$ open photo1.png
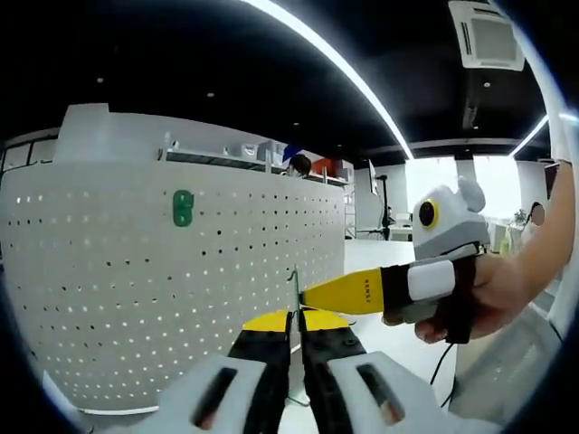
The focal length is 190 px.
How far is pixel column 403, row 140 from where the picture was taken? 3.41 meters
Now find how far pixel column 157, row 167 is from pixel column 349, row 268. 0.98 meters
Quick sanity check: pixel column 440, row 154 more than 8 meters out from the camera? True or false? false
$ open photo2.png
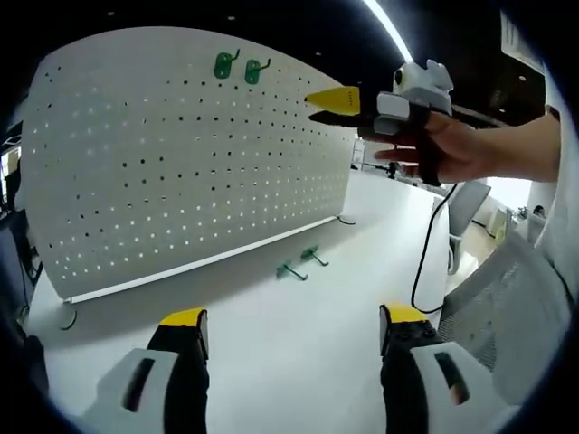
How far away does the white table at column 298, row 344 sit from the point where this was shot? 0.19 meters
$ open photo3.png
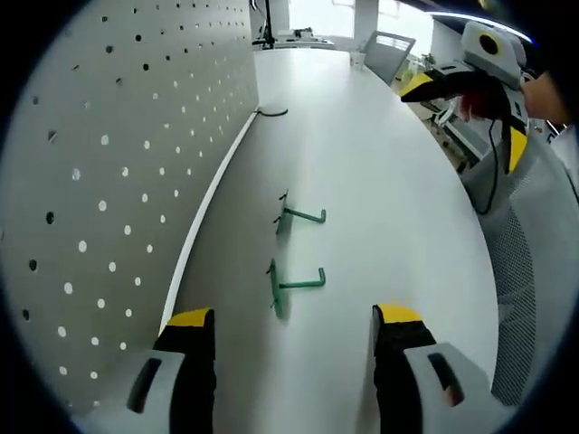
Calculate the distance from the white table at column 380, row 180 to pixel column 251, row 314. 0.20 meters
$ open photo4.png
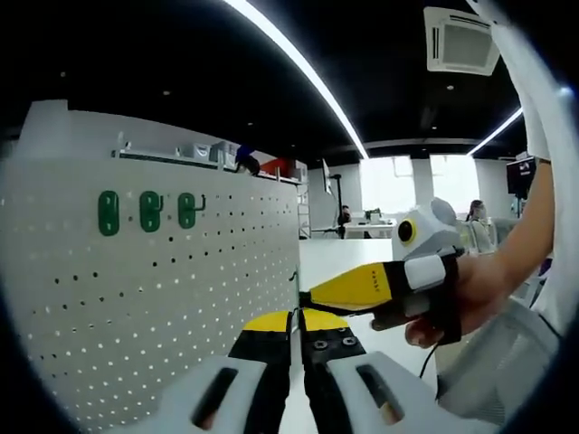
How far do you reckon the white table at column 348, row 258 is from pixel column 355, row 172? 4.99 meters
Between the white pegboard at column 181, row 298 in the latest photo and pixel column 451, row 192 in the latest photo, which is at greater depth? pixel column 451, row 192 in the latest photo
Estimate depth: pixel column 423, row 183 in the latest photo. 4.53 meters
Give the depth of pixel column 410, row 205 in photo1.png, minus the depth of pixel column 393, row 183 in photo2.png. 3.14 meters
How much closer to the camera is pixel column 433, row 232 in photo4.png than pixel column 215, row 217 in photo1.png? 0.10 meters
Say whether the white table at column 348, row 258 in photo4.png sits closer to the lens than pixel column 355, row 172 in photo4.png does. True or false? true
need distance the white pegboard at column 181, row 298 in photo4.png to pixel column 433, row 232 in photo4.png 0.29 meters
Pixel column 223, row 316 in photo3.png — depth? 0.13 meters
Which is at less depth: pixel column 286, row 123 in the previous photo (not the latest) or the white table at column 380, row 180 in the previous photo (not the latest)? the white table at column 380, row 180 in the previous photo (not the latest)
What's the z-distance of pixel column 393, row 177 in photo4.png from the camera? 5.01 meters
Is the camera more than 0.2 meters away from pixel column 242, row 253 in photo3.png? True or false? false
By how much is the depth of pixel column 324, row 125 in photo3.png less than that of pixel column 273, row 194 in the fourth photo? 0.11 meters
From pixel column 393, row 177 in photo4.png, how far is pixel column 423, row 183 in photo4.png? 0.98 meters
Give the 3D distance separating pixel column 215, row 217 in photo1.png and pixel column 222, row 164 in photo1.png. 2.57 meters
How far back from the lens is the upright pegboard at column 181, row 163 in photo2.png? 0.22 meters
